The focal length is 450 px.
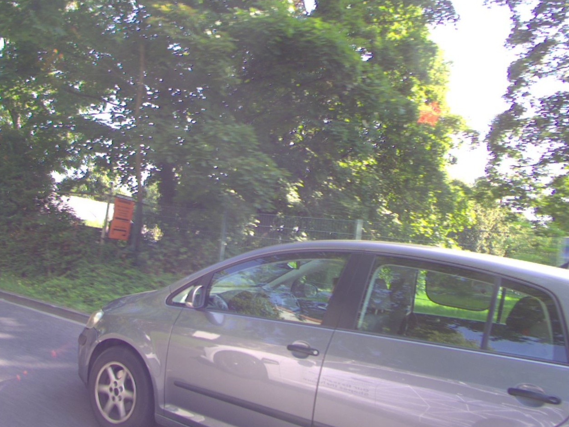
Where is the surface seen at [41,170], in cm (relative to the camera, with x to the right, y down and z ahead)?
(-549, -95, 970)

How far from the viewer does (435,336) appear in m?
2.58

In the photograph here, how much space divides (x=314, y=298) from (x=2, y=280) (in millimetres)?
7506

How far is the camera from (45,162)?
9652mm

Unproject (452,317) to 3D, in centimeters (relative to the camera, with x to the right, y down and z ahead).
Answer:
(113, 69, 319)

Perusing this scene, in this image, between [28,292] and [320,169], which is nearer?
[28,292]

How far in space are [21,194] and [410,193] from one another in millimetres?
11734

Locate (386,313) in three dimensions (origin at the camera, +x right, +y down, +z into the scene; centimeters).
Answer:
(58, 56, 265)

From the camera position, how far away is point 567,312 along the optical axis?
7.52 ft

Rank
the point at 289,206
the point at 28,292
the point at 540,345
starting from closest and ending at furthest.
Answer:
1. the point at 540,345
2. the point at 28,292
3. the point at 289,206

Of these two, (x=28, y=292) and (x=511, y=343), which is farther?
(x=28, y=292)

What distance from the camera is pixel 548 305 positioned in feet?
7.25

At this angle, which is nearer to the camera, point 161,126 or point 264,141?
point 161,126

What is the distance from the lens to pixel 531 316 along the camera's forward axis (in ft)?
11.1

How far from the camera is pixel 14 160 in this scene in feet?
29.8

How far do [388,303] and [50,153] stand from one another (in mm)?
10117

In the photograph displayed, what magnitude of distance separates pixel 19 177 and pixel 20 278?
2.05m

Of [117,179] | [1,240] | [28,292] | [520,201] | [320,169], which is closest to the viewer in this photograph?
[28,292]

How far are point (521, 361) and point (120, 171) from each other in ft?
36.2

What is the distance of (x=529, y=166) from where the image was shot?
17.5m

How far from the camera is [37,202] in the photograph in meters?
9.60

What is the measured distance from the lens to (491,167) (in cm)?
1826

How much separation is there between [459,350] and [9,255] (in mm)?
8948
